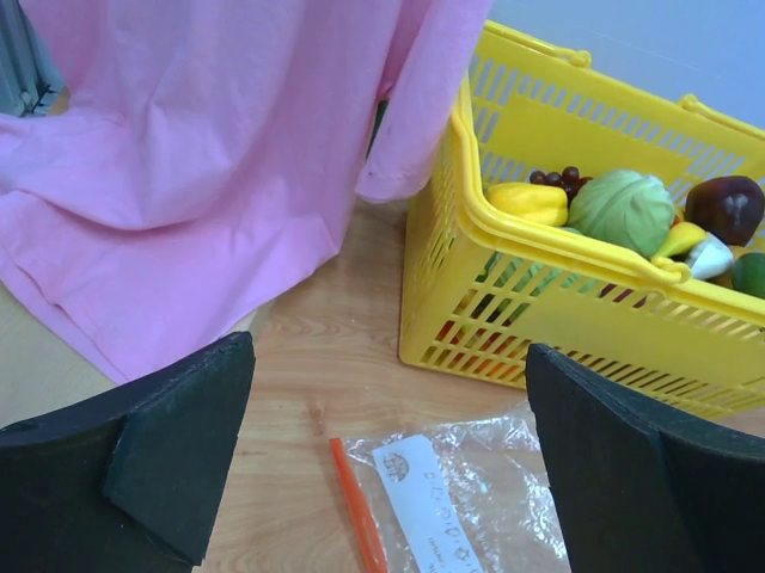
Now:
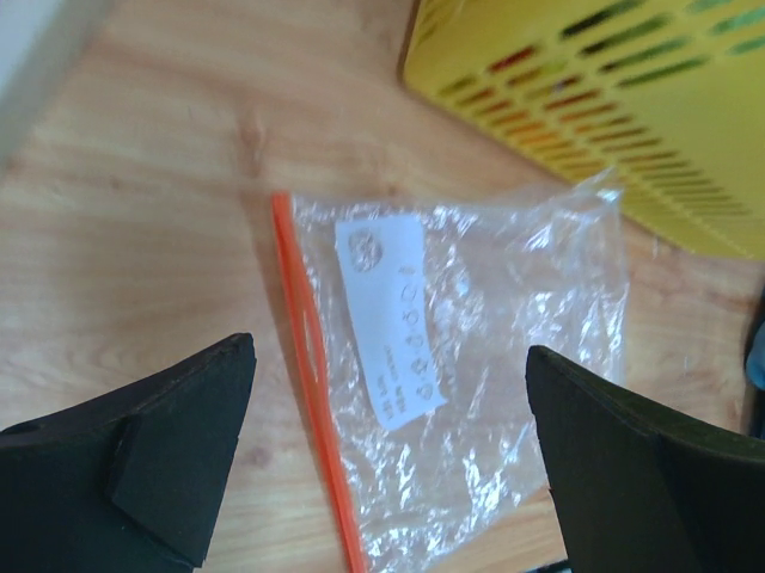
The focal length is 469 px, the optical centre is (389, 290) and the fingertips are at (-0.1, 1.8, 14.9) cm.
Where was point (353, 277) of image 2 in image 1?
[392, 487]
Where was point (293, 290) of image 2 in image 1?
[353, 503]
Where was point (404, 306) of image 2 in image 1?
[435, 504]
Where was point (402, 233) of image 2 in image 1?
[418, 448]
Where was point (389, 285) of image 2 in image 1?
[419, 490]
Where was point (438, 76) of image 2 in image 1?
[415, 351]
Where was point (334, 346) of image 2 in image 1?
[389, 542]
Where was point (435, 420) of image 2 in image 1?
out of view
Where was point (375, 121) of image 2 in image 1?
[389, 386]
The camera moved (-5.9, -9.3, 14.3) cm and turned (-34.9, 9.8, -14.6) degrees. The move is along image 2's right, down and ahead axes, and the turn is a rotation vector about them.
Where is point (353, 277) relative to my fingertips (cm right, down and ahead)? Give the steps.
Match in image 1: (392, 487)
Lens distortion: small
Without the rotation = (392, 487) rotated by (34.9, -9.8, 14.6) degrees = (300, 177)
Parallax in y = 177 − 277 = -100 px
Pixels from centre = 177 − 290 = -113 px
Depth = (focal length × move down − pixels from centre × move ahead) / parallax = (469 × (-9.3) − (-113) × 14.3) / (-100) = (-4361.7 − (-1615.9)) / (-100) = -2745.8 / (-100) = 27.5 cm
Right of the camera = (x − centre x) × depth / focal length = (353 − 389) × 27.5 / 469 = -2.1 cm
Down from the camera = (y − centre y) × depth / focal length = (277 − 290) × 27.5 / 469 = -0.8 cm
Offset = (right, down, depth) − fingertips = (-2.1, -0.8, 27.5) − (-0.1, 1.8, 14.9) = (-2.0, -2.6, 12.6) cm
Between the fingers? no
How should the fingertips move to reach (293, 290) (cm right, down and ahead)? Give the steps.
Match in image 1: (353, 503)
Lens distortion: small
Without the rotation = (353, 503) rotated by (34.9, -9.8, 14.6) degrees = (259, 182)
Parallax in y = 182 − 290 = -108 px
Pixels from centre = 182 − 290 = -108 px
Depth = (focal length × move down − pixels from centre × move ahead) / parallax = (469 × (-9.3) − (-108) × 14.3) / (-108) = (-4361.7 − (-1544.4)) / (-108) = -2817.3 / (-108) = 26.1 cm
Right of the camera = (x − centre x) × depth / focal length = (293 − 389) × 26.1 / 469 = -5.3 cm
Down from the camera = (y − centre y) × depth / focal length = (290 − 290) × 26.1 / 469 = 0.0 cm
Offset = (right, down, depth) − fingertips = (-5.3, 0.0, 26.1) − (-0.1, 1.8, 14.9) = (-5.2, -1.8, 11.2) cm
Between the fingers? no
